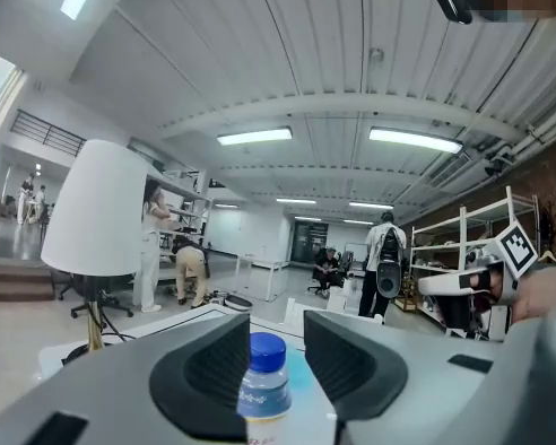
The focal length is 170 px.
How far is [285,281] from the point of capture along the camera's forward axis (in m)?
5.037

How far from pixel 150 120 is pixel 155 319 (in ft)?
10.697

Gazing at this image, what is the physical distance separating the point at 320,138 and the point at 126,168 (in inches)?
116.44

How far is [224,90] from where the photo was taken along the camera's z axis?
1.874m

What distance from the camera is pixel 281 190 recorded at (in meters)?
5.612

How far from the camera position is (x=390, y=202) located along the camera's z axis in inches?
191.08

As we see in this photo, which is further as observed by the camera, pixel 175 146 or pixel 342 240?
pixel 342 240

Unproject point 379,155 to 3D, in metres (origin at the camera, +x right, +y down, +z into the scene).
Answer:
(1.843, -1.247, 2.750)

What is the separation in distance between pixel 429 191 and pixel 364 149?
96.13 inches

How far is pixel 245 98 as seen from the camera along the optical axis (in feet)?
6.580

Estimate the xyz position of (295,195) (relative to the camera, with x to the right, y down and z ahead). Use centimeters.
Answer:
(60.3, -92.1, 581.4)

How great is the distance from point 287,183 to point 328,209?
65.63 inches

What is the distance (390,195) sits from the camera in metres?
4.412

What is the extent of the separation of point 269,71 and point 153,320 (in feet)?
10.186

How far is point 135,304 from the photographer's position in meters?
1.713

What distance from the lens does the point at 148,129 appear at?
2.505 m

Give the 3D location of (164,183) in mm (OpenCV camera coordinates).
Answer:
(-2028, -714, 2697)

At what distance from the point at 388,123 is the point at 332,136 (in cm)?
87.5

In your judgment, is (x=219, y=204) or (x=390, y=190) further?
(x=219, y=204)

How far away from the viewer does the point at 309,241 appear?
18.971 ft

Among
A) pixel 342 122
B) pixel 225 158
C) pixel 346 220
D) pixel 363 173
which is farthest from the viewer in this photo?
pixel 346 220

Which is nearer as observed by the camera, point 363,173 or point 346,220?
point 363,173

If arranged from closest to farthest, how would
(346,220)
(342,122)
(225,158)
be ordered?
1. (342,122)
2. (225,158)
3. (346,220)
